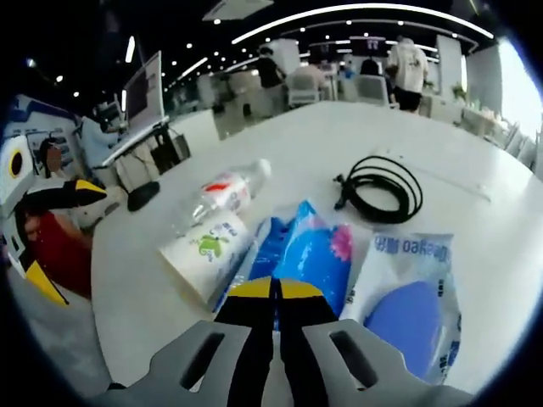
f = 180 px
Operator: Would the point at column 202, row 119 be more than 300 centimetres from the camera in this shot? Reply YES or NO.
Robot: NO
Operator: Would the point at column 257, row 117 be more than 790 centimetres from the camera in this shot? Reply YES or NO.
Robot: NO
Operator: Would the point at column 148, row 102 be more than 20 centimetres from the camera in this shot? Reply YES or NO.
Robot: YES
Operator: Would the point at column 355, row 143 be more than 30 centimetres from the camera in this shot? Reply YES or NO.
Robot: YES
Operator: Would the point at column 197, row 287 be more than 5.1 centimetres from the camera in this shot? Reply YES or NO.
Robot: YES
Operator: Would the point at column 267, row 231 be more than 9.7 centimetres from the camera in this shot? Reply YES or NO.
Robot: YES
